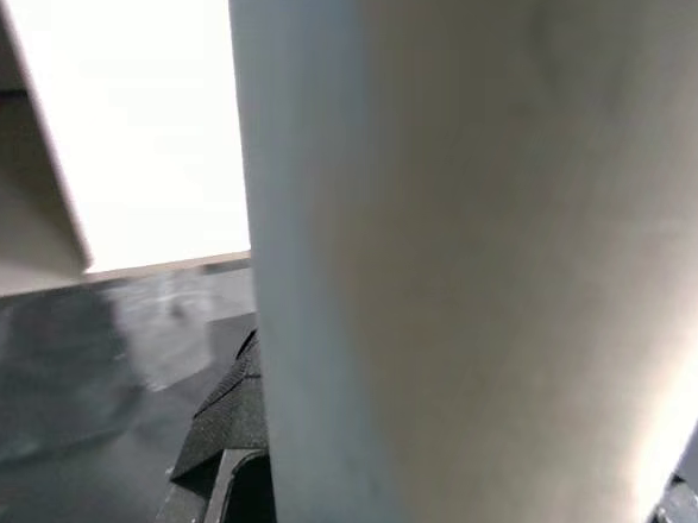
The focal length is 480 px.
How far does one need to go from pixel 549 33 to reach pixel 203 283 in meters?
0.372

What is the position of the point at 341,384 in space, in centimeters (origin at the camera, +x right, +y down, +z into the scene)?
(-0.1, 1.3, 5.1)

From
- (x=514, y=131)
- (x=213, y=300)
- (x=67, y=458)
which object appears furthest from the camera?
(x=213, y=300)

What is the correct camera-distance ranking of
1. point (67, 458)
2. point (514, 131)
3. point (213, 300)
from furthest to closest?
1. point (213, 300)
2. point (67, 458)
3. point (514, 131)

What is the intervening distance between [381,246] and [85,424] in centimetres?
29.1

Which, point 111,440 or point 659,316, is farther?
point 111,440

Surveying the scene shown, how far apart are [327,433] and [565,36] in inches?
1.76

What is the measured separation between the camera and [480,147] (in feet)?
0.125

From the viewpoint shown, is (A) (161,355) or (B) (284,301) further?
(A) (161,355)

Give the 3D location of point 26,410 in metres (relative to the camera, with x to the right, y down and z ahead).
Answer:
(-0.185, 0.086, 0.281)

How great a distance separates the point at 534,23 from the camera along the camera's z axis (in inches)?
1.35

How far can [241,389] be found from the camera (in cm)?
7.4

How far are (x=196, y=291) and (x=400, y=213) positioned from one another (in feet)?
1.161

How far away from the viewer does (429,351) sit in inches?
1.82

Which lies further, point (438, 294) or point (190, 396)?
point (190, 396)

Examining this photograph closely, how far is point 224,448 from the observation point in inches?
2.53

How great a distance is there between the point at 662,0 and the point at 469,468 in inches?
1.82

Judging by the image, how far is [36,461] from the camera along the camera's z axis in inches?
10.04

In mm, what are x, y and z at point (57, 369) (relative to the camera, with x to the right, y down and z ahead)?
(-184, 68, 308)

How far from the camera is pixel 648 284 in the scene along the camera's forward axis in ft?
0.142

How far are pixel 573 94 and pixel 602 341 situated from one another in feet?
0.077

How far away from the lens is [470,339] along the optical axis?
4.5 centimetres

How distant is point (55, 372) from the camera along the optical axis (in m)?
0.305
